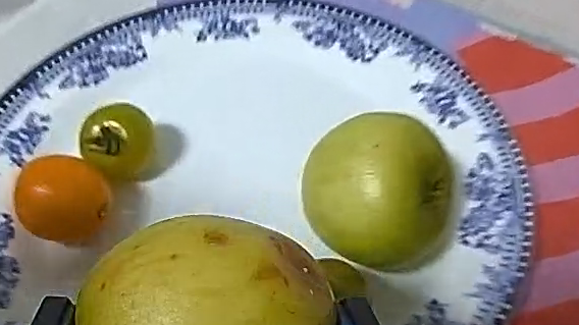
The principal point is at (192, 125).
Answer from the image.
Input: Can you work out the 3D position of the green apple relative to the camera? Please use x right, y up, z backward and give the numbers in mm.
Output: [49, -13, -175]
